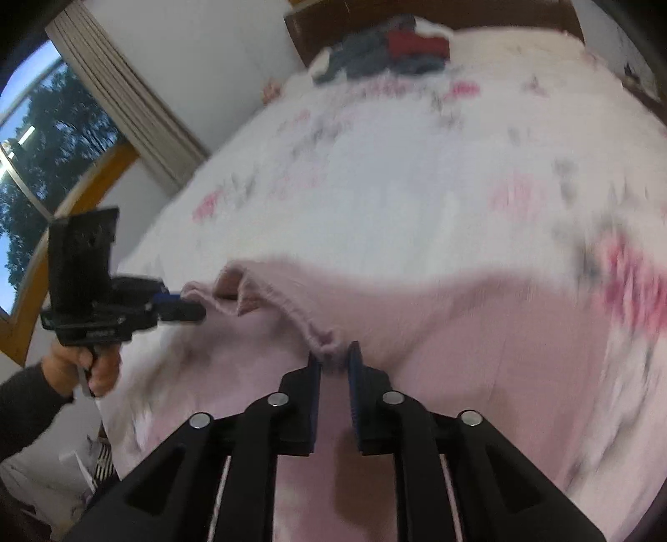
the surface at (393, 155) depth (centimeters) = 38
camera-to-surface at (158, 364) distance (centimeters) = 32
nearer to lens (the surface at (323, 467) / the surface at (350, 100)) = surface at (323, 467)
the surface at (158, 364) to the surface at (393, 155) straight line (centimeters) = 51
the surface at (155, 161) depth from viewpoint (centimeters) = 100
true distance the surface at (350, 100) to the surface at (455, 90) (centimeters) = 32
